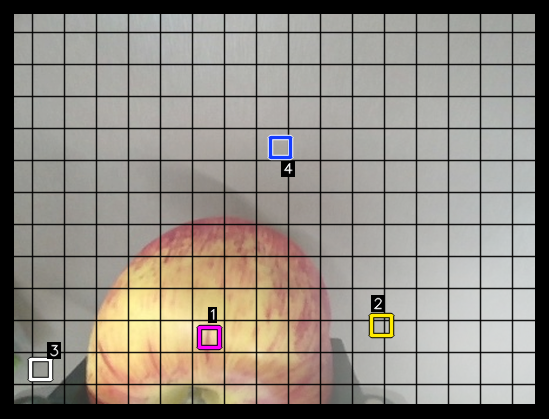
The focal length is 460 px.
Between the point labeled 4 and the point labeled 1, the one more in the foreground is the point labeled 1.
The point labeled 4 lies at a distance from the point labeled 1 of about 88 millimeters.
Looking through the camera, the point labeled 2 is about 184 millimeters away.
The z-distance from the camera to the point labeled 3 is 198 millimeters.
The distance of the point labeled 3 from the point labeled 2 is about 150 millimeters.
